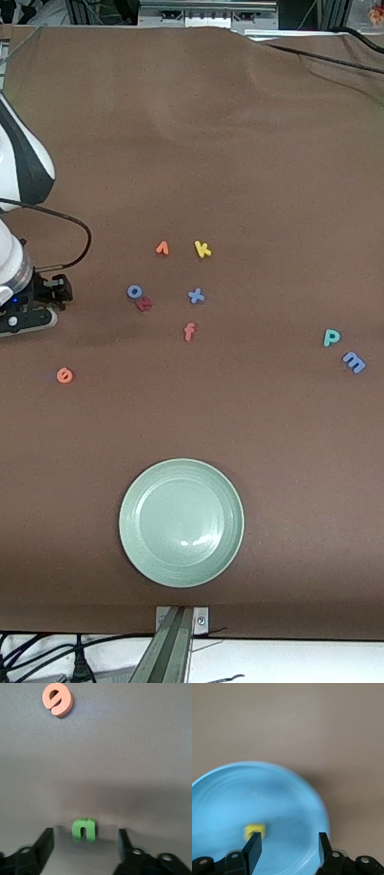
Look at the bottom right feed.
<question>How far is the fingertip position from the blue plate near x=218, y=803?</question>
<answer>10.9 cm</answer>
